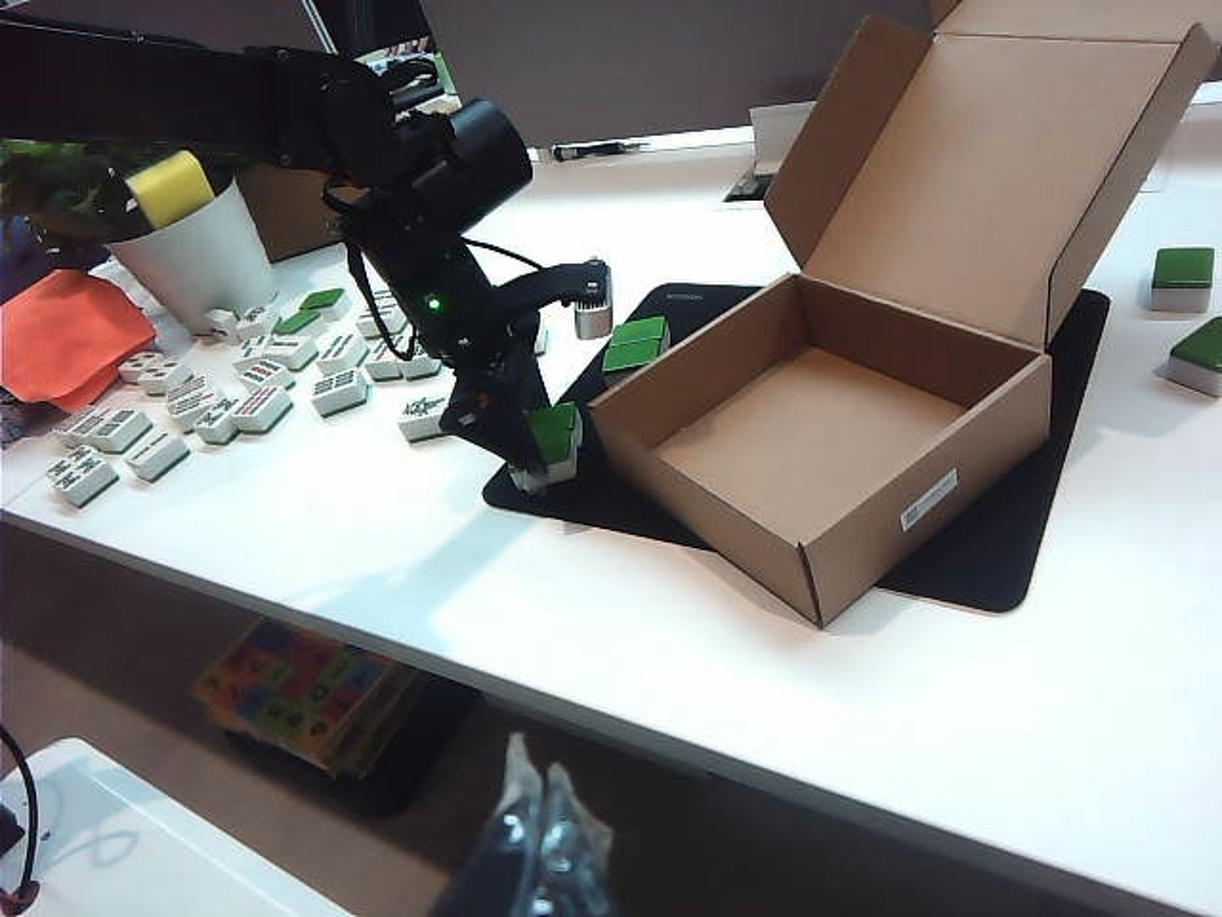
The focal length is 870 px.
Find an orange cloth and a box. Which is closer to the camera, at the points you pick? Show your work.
Orange cloth: pixel (69, 329), depth ≈ 94.3 cm
Box: pixel (957, 182), depth ≈ 54.5 cm
Compare the depths: 54.5 < 94.3
Closer to the camera: box
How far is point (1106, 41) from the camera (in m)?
0.50
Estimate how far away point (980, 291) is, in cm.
51.2
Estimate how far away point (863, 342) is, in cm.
59.1
